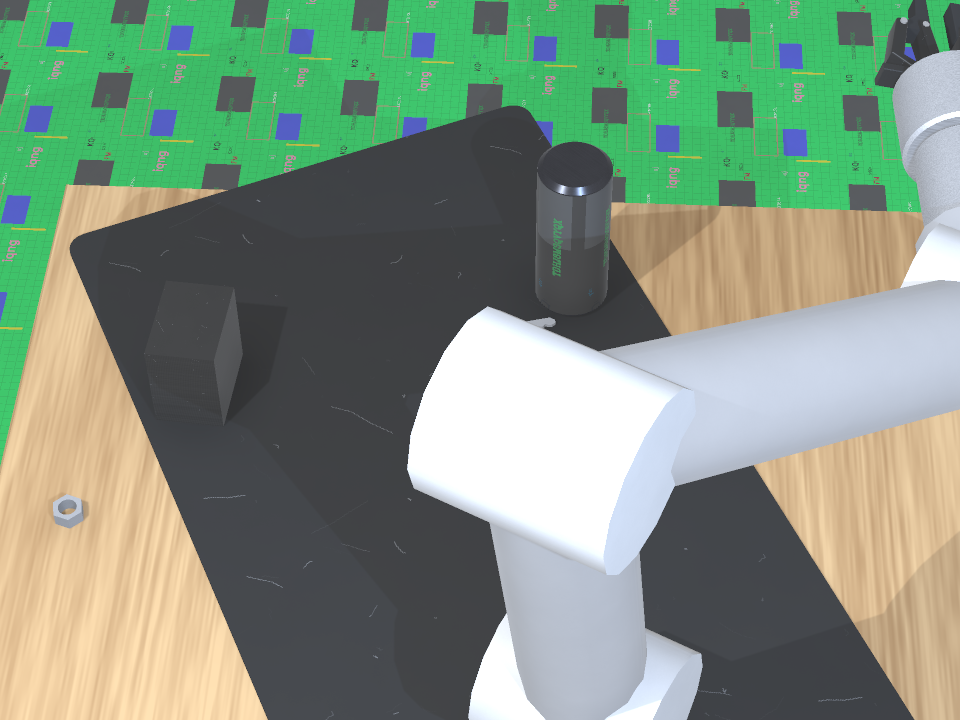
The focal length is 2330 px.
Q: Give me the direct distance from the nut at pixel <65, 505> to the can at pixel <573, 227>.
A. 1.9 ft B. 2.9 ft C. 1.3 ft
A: C.
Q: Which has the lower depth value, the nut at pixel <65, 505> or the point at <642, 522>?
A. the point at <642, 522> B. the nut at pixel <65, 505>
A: A.
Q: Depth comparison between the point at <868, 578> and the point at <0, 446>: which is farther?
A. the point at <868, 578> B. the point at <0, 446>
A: B.
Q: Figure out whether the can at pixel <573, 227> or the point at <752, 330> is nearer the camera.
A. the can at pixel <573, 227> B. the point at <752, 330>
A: B.
